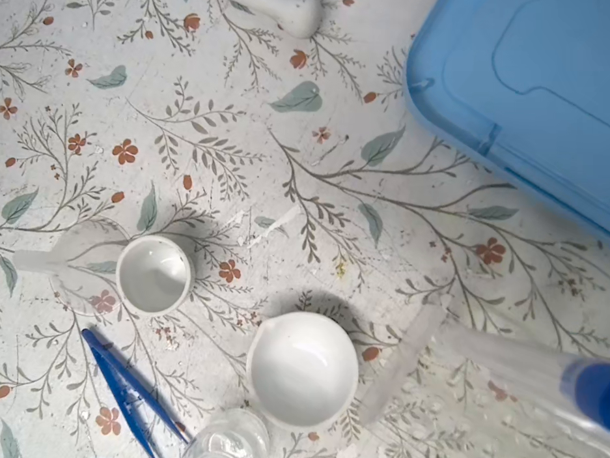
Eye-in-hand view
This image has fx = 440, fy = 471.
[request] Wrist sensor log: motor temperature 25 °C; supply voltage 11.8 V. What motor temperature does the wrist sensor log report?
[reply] 25 °C
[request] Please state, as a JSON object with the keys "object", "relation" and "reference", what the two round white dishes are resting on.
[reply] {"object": "two round white dishes", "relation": "on", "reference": "surface with a floral pattern"}
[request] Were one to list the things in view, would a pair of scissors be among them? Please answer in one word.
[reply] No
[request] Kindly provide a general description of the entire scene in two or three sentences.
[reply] The photograph shows a pale surface decorated with a pattern of leafy branches and small reddish flowers, viewed from above. Two round white dishes, a pair of blue tweezers and several clear items are placed on it. Part of a light blue plastic object is visible in the upper right corner.
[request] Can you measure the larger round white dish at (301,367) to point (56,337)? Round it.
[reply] ~17 cm
